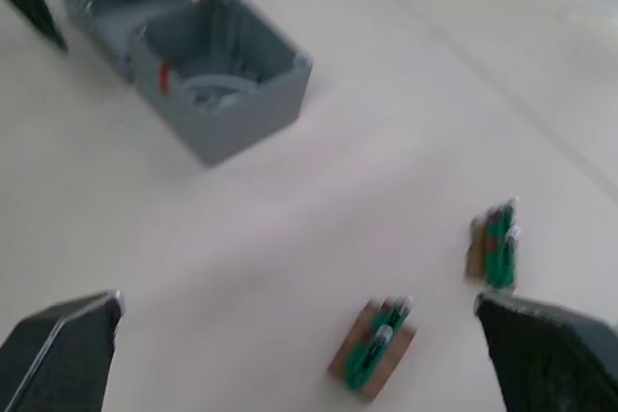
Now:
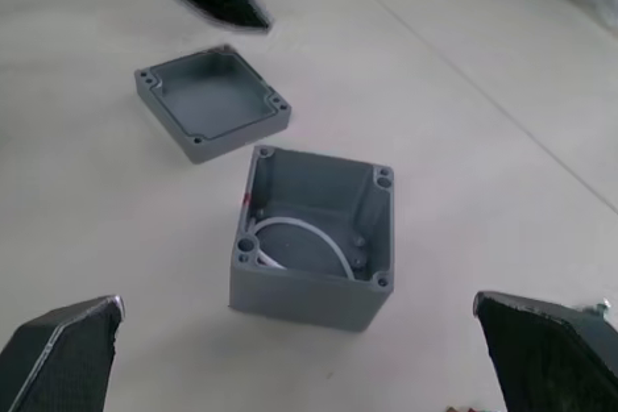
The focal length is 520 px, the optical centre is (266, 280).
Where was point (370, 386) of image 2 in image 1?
[296, 285]
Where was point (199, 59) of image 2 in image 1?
out of view
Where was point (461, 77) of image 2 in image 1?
out of view
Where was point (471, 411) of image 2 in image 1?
[385, 304]
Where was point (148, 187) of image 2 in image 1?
[81, 108]
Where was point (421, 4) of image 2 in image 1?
out of view
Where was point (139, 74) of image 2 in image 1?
out of view
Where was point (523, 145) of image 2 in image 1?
[453, 59]
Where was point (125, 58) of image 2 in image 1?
out of view
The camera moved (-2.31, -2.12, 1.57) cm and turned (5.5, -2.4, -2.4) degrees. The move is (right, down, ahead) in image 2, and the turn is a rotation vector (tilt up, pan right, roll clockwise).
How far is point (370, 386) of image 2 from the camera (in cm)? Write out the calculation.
Same point in image 1: (296, 285)
Lens distortion: small
Without the rotation = (296, 285) rotated by (-5.5, 2.4, 2.4) degrees = (317, 337)
Parallax in x = 317 - 370 = -53 px
Pixels from centre = 317 - 266 = 51 px
Depth = (focal length × move right - pixels from centre × move ahead) / parallax = (520 × (-2.31) - 51 × 1.57) / (-53) = (-1201.2 - 80.07) / (-53) = -1281.27 / (-53) = 24.2 cm
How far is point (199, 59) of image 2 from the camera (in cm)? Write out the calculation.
Same point in image 1: out of view, so can't triangulate
Estimated depth ≈ 34.3 cm
